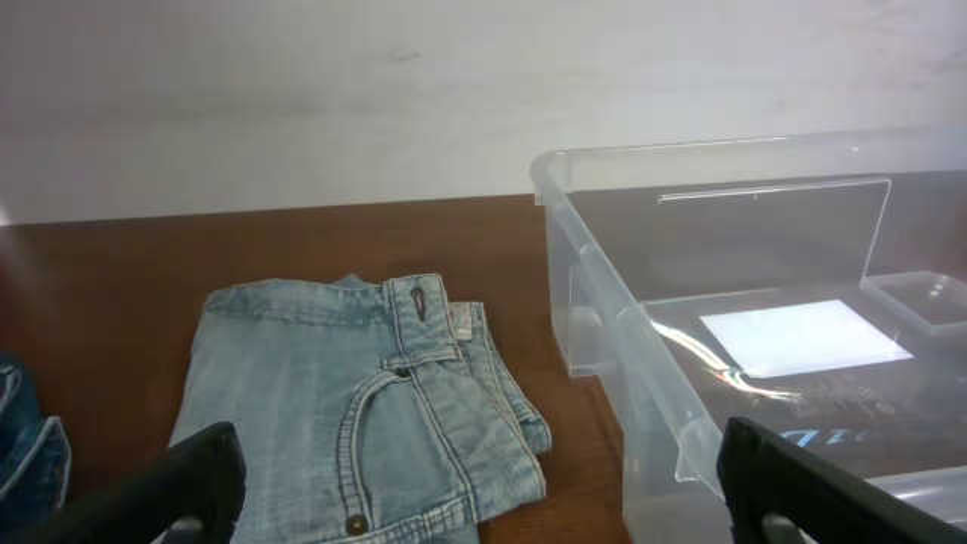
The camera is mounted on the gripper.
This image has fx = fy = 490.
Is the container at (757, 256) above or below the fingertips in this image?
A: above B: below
A
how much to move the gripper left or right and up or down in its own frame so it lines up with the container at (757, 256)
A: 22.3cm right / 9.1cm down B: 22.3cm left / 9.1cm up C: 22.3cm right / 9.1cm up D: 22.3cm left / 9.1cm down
A
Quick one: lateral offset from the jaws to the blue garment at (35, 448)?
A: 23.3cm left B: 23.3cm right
A
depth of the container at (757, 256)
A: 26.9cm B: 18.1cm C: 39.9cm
C
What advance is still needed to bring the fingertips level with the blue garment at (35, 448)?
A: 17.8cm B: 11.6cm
B
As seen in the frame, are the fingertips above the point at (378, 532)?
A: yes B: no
A
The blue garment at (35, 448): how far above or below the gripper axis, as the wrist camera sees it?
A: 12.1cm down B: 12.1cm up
A
